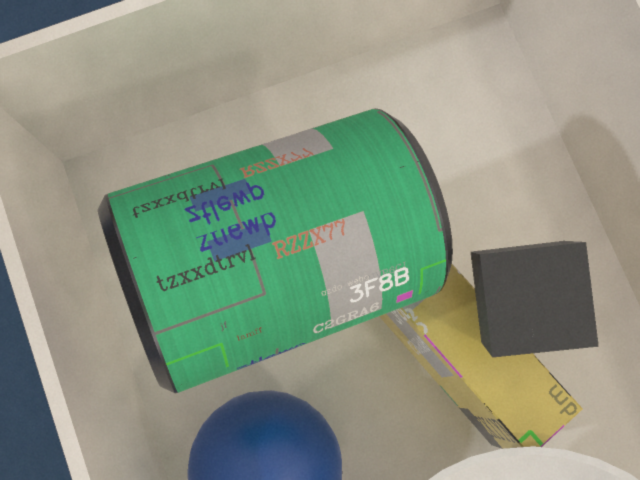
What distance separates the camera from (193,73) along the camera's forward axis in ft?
1.204

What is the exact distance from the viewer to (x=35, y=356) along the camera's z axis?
27.3 centimetres

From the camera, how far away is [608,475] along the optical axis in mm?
298

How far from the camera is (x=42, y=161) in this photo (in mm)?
366

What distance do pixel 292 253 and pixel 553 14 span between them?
20.1 centimetres

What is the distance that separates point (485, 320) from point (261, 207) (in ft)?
0.317

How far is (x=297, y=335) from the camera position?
266 millimetres

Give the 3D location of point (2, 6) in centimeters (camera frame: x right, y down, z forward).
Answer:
(-17.4, -12.8, 42.9)

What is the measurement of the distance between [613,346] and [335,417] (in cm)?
14.3

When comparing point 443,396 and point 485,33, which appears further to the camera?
point 485,33

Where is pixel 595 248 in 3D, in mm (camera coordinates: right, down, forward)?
(141, 4, 399)

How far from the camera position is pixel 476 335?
0.317 m

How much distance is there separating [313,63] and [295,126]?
0.034 meters

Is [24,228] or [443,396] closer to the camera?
[24,228]

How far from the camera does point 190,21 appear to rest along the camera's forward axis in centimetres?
32.1

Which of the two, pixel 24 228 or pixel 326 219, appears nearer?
pixel 326 219

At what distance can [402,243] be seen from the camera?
26.0 centimetres
